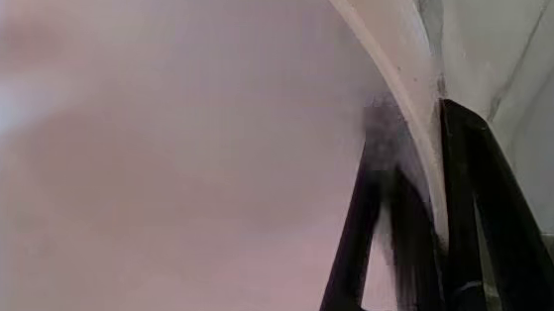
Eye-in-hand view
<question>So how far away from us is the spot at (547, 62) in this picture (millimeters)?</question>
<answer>369 mm</answer>
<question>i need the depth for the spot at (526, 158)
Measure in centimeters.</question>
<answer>40.9 cm</answer>
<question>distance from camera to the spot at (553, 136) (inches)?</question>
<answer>15.4 in</answer>
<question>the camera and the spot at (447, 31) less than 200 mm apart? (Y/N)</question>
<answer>N</answer>
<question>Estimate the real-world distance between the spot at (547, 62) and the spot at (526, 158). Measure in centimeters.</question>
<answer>7.1 cm</answer>
